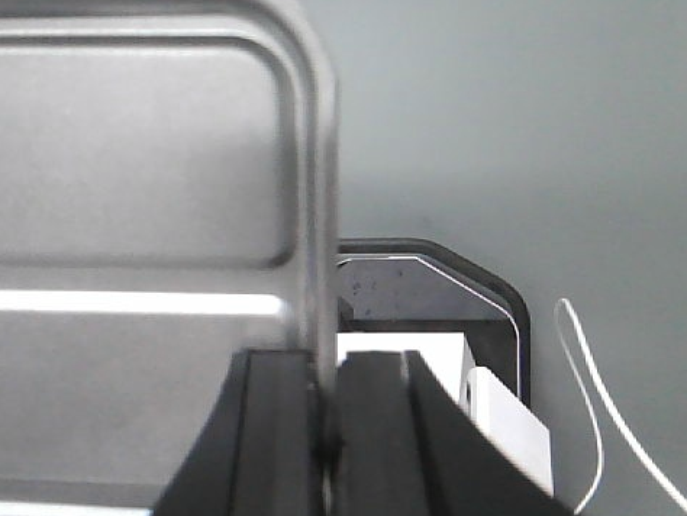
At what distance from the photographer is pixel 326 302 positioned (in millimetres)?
137

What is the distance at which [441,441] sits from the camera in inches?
3.85

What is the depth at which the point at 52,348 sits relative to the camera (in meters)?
0.152

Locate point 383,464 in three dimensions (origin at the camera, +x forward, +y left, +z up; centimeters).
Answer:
(9.7, -0.5, -2.7)

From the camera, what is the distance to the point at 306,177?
133mm

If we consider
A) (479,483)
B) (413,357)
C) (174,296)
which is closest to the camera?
(479,483)

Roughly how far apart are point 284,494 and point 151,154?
7.4 centimetres

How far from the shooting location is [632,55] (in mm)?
866

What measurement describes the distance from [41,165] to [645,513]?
107.9cm

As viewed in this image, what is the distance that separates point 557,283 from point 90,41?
969mm

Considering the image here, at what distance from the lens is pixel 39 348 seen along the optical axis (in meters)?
0.153

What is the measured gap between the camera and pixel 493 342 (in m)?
0.957

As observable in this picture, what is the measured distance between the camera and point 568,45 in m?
0.969

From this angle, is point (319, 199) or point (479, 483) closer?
point (479, 483)

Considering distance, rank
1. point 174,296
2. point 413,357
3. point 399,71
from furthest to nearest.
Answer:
point 399,71 > point 174,296 > point 413,357

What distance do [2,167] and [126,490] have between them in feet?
0.246

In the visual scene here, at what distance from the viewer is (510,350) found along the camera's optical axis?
964 millimetres

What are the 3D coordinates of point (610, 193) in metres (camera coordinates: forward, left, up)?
(0.995, -0.367, 0.090)

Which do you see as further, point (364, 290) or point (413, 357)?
point (364, 290)

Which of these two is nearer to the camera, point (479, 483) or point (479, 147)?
point (479, 483)

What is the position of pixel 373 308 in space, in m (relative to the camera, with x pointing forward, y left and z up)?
(0.953, -0.039, -0.066)

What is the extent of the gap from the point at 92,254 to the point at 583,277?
3.147 feet

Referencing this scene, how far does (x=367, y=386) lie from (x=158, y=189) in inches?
2.29
